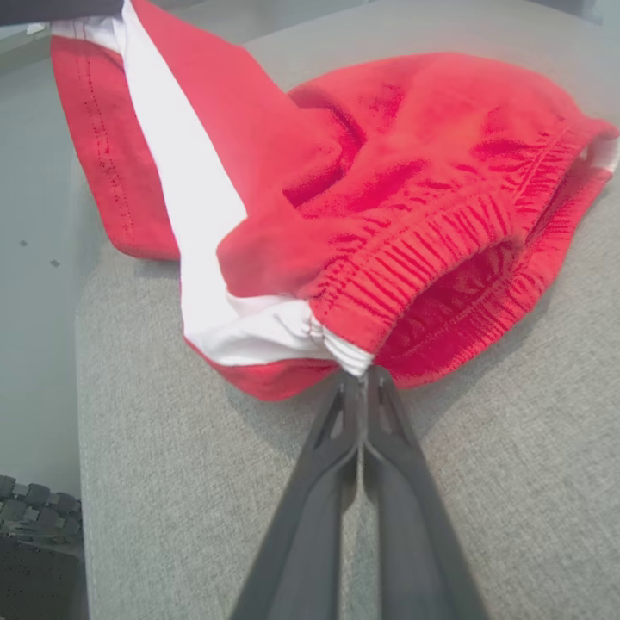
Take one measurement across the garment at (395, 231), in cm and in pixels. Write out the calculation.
Real span ≈ 23.8 cm
Endpoints: (88, 179), (562, 260)
Apparent span = √((562 - 88)² + (260 - 179)²) = 481 px
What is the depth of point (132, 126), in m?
0.213
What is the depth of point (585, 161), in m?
0.208
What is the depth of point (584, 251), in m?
0.192
